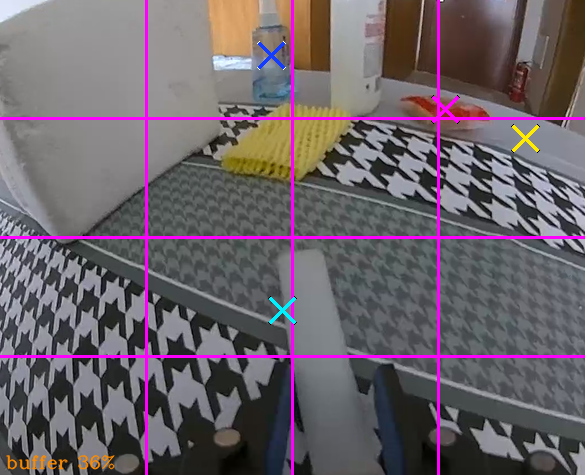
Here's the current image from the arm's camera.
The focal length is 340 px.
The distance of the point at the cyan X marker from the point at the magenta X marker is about 245 mm.
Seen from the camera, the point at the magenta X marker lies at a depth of 279 mm.
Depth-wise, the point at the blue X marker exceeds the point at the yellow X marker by 48 mm.
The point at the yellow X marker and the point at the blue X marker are 285 mm apart.
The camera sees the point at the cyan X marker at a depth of 153 mm.
